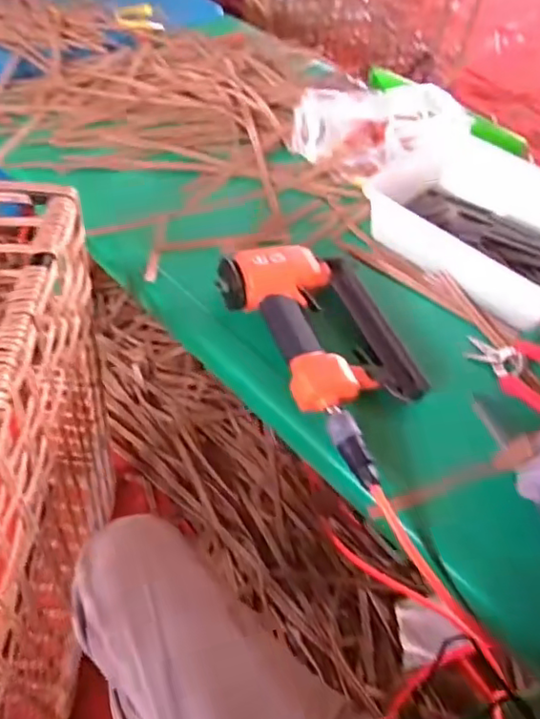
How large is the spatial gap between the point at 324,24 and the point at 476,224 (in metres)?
1.080

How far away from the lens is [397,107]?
2.807ft

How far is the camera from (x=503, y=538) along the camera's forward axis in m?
0.562

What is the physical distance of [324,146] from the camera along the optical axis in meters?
0.833

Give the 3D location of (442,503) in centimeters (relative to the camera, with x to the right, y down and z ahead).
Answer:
(15.5, 13.0, 58.0)

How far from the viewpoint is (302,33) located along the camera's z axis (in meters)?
1.603

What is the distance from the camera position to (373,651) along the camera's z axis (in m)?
0.926

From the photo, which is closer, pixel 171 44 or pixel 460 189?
pixel 460 189

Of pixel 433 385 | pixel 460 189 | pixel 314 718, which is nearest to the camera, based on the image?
pixel 314 718

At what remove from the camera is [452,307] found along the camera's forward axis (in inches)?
29.20

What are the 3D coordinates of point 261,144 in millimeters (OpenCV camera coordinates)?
(-13, -316, 871)

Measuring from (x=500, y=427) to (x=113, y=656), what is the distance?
0.420 meters

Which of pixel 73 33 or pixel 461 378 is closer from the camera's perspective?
pixel 461 378

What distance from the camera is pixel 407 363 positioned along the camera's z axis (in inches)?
25.20

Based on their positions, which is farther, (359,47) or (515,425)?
(359,47)

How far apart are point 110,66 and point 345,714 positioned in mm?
967

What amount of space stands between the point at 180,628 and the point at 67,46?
0.956m

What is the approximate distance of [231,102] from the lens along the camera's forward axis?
92.9 centimetres

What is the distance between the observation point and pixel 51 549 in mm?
966

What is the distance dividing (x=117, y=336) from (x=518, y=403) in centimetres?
82.0

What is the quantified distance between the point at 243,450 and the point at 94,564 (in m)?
0.580

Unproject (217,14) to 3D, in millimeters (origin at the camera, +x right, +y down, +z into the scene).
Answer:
(-108, -705, 1187)

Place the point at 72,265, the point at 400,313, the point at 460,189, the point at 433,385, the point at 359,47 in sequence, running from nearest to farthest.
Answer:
the point at 72,265
the point at 433,385
the point at 400,313
the point at 460,189
the point at 359,47
